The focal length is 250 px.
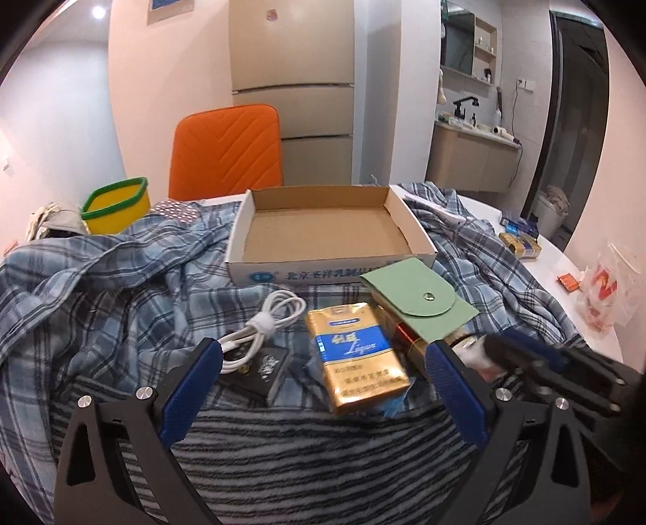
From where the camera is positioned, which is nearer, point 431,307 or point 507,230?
point 431,307

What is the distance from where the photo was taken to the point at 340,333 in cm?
18.4

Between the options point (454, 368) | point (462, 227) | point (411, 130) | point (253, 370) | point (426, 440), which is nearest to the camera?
point (454, 368)

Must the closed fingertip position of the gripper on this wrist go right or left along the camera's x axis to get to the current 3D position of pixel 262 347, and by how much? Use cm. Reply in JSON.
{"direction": "left", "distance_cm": 4.9}

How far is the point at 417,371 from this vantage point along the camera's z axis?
0.195 m

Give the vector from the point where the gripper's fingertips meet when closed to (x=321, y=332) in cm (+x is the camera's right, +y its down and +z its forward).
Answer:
(0.0, 1.3, 5.4)

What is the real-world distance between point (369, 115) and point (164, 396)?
5.401 feet

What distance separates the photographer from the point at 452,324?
0.176 metres

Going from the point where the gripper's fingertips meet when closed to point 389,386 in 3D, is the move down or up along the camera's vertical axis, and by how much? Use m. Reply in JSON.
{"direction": "down", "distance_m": 0.043}

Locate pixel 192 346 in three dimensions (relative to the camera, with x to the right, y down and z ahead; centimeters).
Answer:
(-11.9, 7.1, 19.9)

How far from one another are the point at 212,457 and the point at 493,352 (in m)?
0.191

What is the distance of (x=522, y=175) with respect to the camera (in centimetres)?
132.7

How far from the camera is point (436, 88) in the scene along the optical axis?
36.64 inches

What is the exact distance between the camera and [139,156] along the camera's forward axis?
1209 millimetres

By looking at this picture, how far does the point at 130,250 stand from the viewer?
227 mm

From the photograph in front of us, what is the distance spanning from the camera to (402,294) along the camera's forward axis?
20.2 centimetres

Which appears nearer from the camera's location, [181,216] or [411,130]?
[181,216]

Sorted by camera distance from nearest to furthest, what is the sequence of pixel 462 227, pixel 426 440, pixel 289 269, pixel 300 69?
1. pixel 426 440
2. pixel 289 269
3. pixel 462 227
4. pixel 300 69

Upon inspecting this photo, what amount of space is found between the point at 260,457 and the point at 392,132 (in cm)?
135.8

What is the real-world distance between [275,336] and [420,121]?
1.308 metres

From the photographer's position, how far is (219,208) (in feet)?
1.364

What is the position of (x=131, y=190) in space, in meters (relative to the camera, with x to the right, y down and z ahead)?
(-0.364, -0.151, 0.353)

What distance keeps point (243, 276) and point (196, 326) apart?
0.076 meters

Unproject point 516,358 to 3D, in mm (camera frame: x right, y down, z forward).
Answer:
(120, 54, 110)

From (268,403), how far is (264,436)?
42 mm

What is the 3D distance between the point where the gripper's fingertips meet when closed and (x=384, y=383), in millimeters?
62

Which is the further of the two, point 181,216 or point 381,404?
point 181,216
